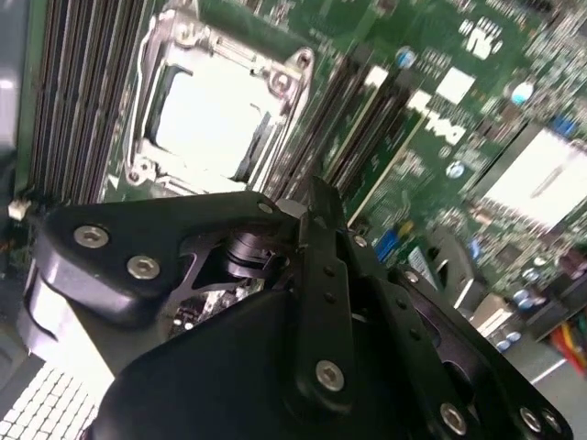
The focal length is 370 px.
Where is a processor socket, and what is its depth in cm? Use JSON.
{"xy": [218, 104], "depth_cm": 16.9}
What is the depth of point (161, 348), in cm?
6.3
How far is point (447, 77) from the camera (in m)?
0.16
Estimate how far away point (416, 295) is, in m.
0.11
